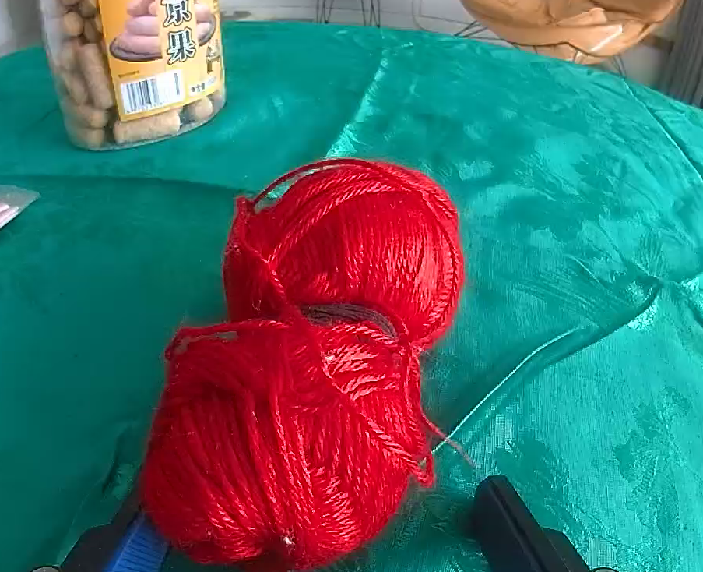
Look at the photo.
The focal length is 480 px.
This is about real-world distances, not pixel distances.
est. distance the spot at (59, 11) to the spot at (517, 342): 27.4 centimetres.
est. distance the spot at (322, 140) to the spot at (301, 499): 20.6 centimetres.
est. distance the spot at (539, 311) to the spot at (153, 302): 13.8 centimetres.
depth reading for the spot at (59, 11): 19.5 centimetres.
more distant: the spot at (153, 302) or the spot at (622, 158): The spot at (622, 158).
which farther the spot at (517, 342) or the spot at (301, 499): The spot at (517, 342).
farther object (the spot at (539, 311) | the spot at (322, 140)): The spot at (322, 140).
